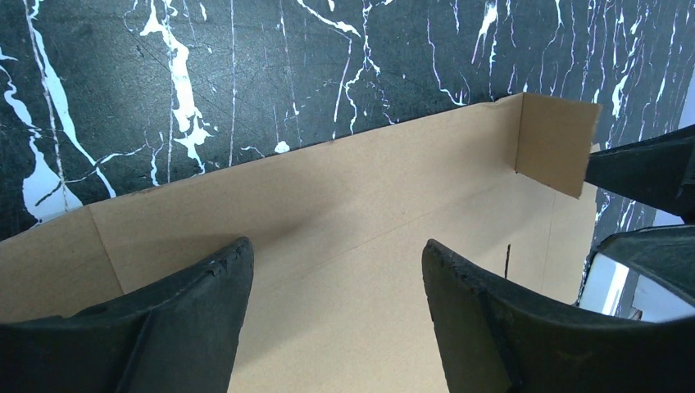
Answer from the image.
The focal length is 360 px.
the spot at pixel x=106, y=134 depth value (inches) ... 4.4
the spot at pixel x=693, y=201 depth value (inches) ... 8.1
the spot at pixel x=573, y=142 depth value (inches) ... 8.6
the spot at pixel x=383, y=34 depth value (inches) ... 6.5
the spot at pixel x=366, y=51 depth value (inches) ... 6.4
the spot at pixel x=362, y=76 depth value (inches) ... 6.4
